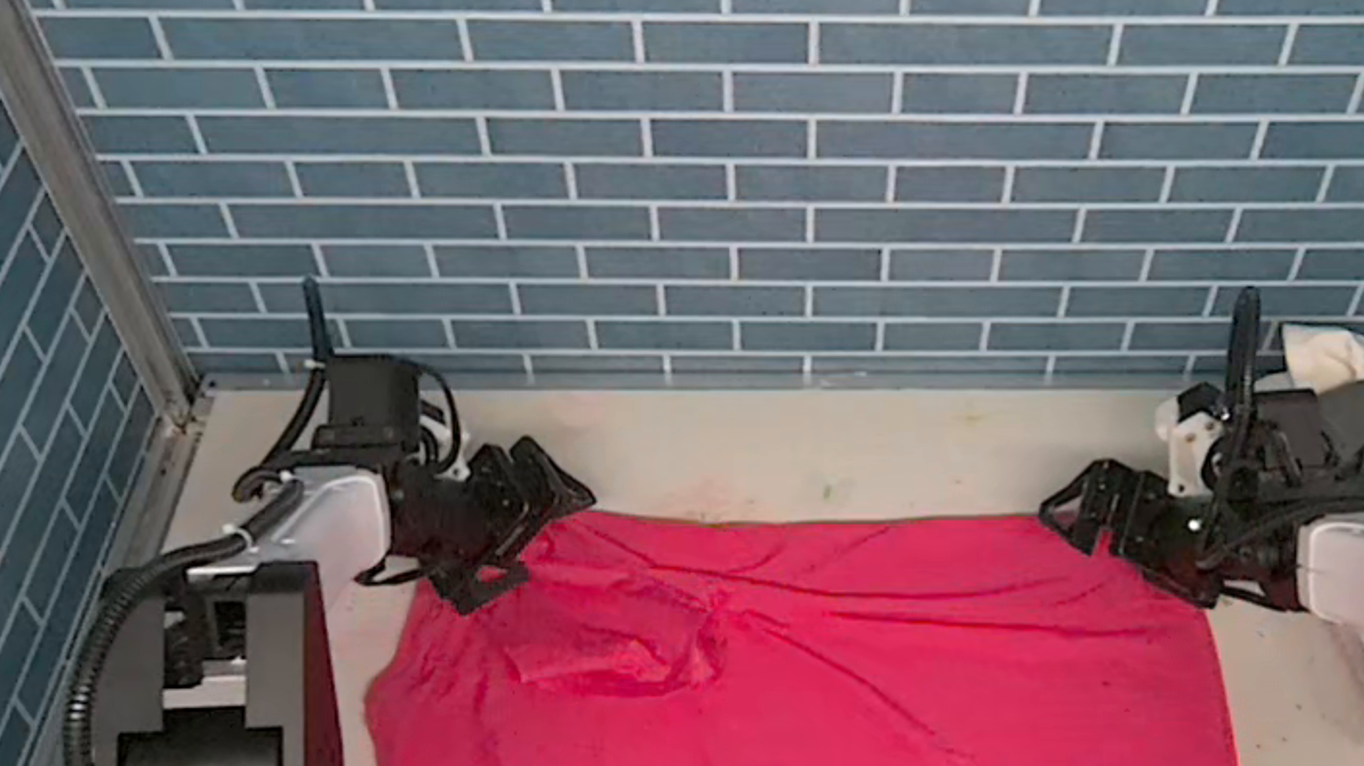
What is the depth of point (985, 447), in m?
1.214
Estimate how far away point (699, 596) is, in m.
1.069
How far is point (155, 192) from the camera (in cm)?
111.8
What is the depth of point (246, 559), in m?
0.675
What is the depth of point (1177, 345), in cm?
125.2
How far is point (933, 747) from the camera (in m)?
1.011
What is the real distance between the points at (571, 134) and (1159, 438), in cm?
49.5
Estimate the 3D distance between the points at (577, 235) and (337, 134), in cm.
19.8
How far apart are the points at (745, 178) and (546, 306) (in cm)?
22.1
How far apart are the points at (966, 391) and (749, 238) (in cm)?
23.2
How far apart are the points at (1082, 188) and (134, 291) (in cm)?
77.0
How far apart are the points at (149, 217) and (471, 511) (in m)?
0.402
